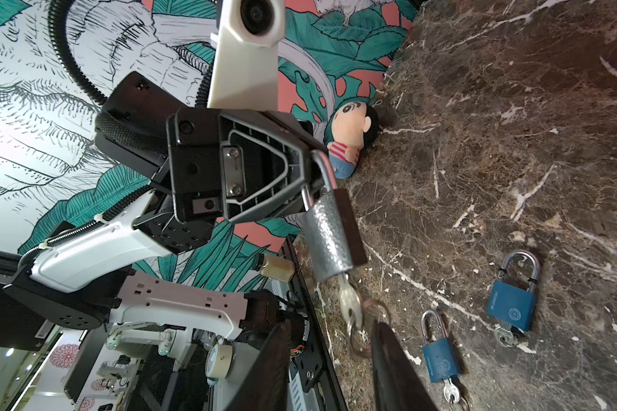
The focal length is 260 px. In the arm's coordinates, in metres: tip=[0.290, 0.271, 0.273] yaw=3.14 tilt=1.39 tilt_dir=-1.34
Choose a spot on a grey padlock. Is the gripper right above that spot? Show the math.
Grey padlock: at (329, 224)
Going straight down, the gripper lands at: (585, 408)
Error right in the picture ≈ 0.020 m, after correcting for the viewing angle (in raw pixels, the point is left of the landing spot)
Error up in the picture ≈ 0.028 m
Picture right, in the arm's axes = (cos(yaw), sin(yaw)) = (cos(3.14), sin(3.14)) = (-1.000, 0.002)
Picture up, in the arm's axes = (-sin(yaw), cos(yaw)) = (-0.002, -1.000)
Move = error right * picture right + error up * picture up = 0.020 * (-1.000, 0.002) + 0.028 * (-0.002, -1.000) = (-0.020, -0.028) m
Target = tip + move = (0.290, 0.271) + (-0.020, -0.028) = (0.270, 0.243) m
Length of the move = sqrt((-0.020)^2 + (-0.028)^2) = 0.034 m
Lined up (within 0.02 m)? 0.034 >= 0.02, so no
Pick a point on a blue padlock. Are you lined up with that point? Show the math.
Blue padlock: at (511, 302)
Going straight down, the gripper lands at: (585, 408)
Error right in the picture ≈ -0.010 m
Error up in the picture ≈ 0.079 m
Picture right, in the arm's axes = (cos(yaw), sin(yaw)) = (cos(3.14), sin(3.14)) = (-1.000, 0.002)
Picture up, in the arm's axes = (-sin(yaw), cos(yaw)) = (-0.002, -1.000)
Move = error right * picture right + error up * picture up = -0.010 * (-1.000, 0.002) + 0.079 * (-0.002, -1.000) = (0.010, -0.079) m
Target = tip + move = (0.290, 0.271) + (0.010, -0.079) = (0.300, 0.192) m
Length of the move = sqrt(0.010^2 + (-0.079)^2) = 0.080 m
Lined up (within 0.02 m)? 0.080 >= 0.02, so no
